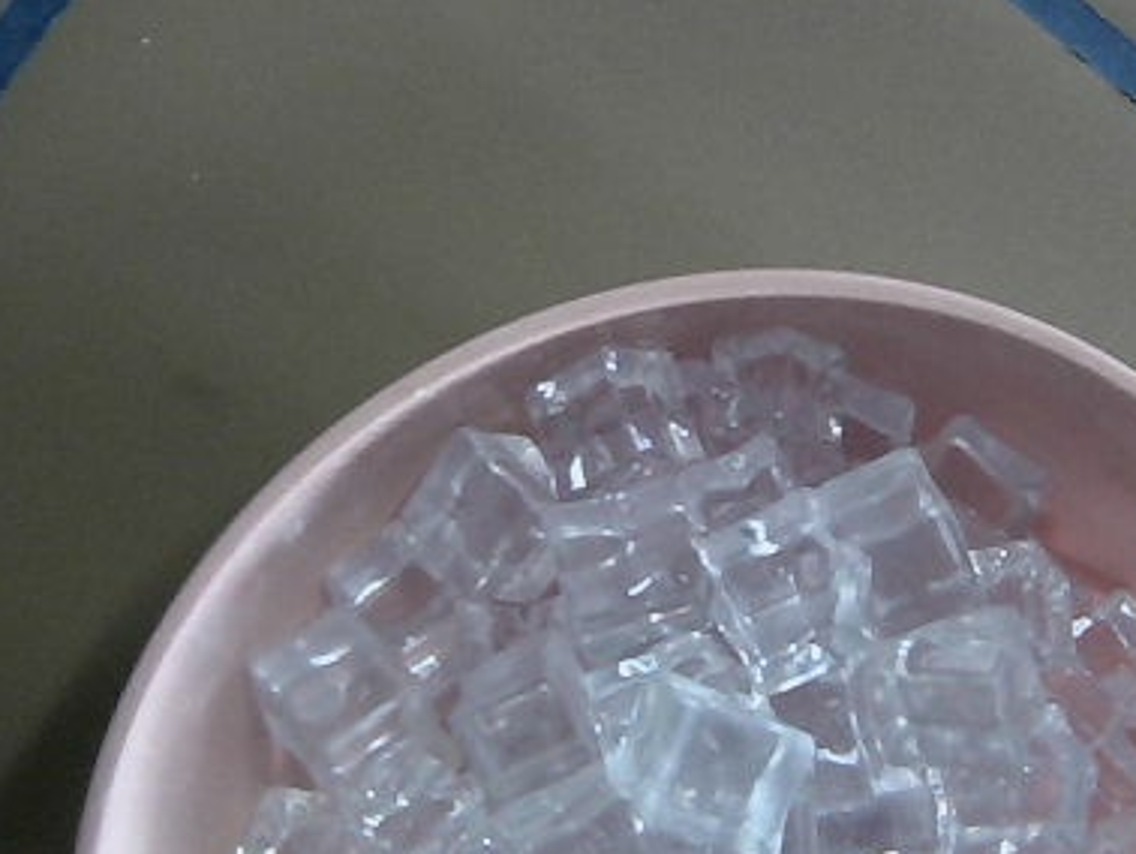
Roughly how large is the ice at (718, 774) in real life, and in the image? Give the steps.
Physical span ≈ 2.8 cm
Endpoints: (625, 735), (791, 805)
Span in the image = √((791 - 625)² + (805 - 735)²) = 180 px
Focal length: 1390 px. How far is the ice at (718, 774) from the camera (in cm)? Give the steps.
Distance from the camera = focal length · physical span / span in the image = 1390 · 2.8 / 180 = 21.6 cm
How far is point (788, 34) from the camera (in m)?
0.29
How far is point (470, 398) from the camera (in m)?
0.22
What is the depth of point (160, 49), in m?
0.28
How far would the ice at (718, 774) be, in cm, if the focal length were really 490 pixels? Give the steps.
Distance from the camera = focal length · physical span / span in the image = 490 · 2.8 / 180 = 7.6 cm
